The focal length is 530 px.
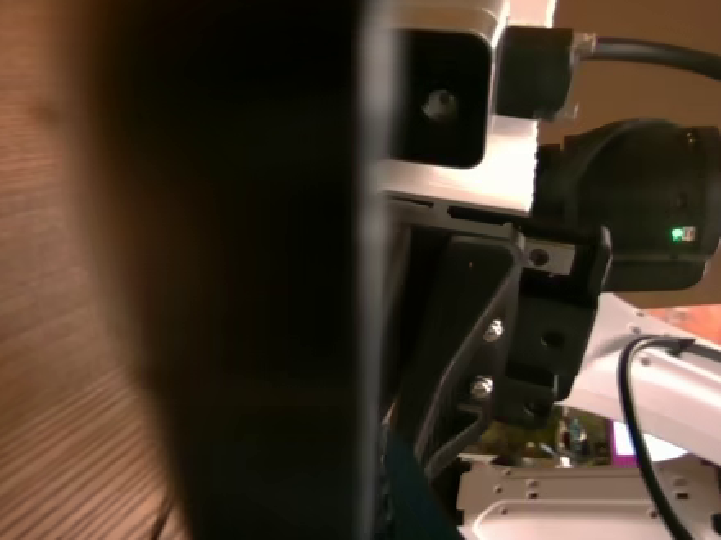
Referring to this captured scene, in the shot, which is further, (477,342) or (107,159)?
(107,159)

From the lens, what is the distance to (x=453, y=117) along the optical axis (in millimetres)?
135

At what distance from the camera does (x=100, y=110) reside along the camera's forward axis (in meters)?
0.34

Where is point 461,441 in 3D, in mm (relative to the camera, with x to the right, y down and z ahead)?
(29, 49, 154)

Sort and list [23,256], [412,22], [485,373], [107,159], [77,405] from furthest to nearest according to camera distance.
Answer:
[107,159]
[77,405]
[23,256]
[485,373]
[412,22]

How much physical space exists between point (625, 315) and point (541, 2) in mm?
203

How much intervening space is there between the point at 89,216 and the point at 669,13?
740 millimetres

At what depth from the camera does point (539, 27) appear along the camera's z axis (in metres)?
0.13

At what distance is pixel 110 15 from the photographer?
0.34 metres

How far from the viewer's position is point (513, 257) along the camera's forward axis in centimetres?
14.4

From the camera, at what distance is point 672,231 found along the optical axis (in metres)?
0.20

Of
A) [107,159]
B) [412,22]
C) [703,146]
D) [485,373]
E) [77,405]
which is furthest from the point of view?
[107,159]

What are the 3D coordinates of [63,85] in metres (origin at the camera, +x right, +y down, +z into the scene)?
(-0.185, -0.115, 0.325)

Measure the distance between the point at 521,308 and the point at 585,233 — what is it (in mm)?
30

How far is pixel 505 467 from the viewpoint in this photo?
18.05 inches

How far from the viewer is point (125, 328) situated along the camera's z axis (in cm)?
35.3

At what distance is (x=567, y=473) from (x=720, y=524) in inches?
4.11

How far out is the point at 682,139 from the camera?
7.87 inches

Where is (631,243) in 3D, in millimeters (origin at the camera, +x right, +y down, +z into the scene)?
(107, -11, 210)

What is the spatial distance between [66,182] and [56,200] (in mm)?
14

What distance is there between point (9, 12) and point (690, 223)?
36.5 centimetres

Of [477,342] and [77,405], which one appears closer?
[477,342]

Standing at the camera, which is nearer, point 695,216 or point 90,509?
point 695,216
